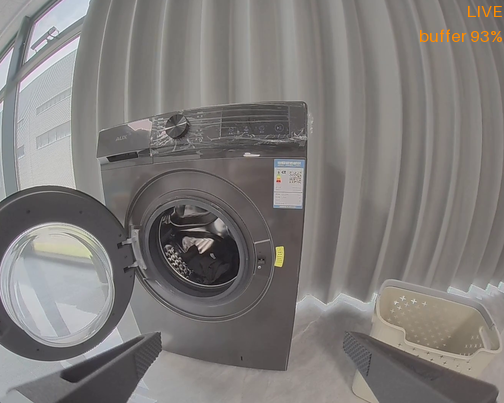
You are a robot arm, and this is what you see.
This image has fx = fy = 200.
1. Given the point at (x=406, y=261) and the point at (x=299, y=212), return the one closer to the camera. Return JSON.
{"answer": "point at (x=299, y=212)"}
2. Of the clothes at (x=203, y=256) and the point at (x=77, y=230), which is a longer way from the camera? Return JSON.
{"answer": "clothes at (x=203, y=256)"}
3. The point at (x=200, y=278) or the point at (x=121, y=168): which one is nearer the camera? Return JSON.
{"answer": "point at (x=121, y=168)"}
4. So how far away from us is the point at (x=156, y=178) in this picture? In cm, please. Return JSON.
{"answer_cm": 49.0}
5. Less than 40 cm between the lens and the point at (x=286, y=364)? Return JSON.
{"answer": false}
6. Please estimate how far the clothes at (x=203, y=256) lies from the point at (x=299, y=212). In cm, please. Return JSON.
{"answer_cm": 44.4}
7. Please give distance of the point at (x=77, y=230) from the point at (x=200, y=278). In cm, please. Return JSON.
{"answer_cm": 41.7}
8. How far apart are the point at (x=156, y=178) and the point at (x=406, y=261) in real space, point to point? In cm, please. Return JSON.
{"answer_cm": 114.8}
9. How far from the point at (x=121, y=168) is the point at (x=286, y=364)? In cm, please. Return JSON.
{"answer_cm": 81.1}
